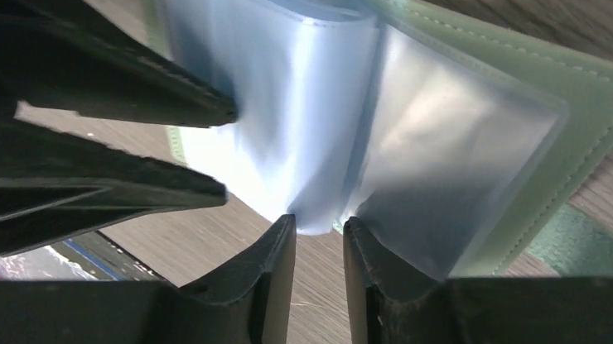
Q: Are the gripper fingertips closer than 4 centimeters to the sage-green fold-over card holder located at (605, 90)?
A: No.
